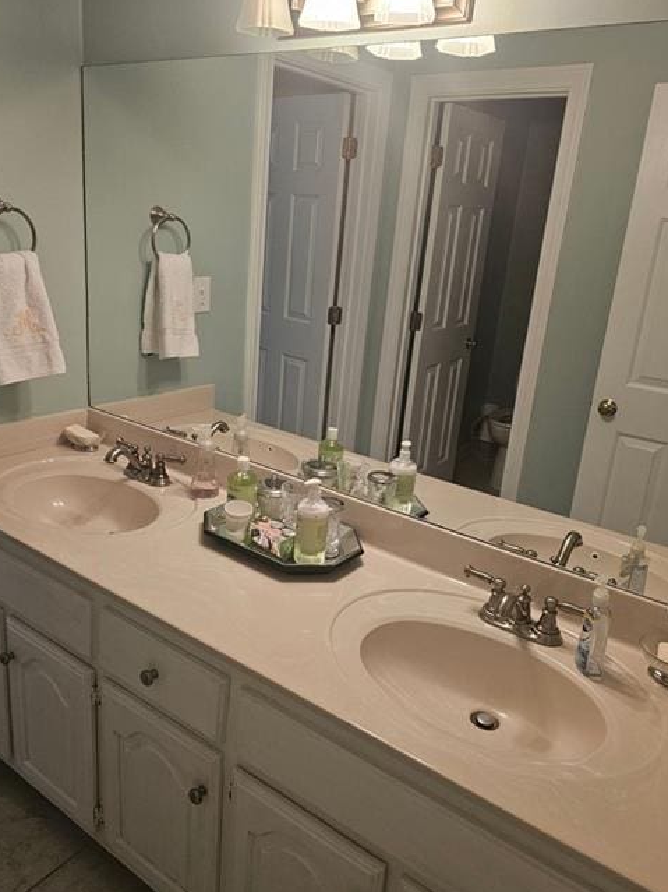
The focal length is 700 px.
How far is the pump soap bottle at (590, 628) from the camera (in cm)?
111.1
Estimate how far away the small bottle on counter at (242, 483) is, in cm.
158.7
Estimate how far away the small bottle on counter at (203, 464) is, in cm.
174.0
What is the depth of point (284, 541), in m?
1.415
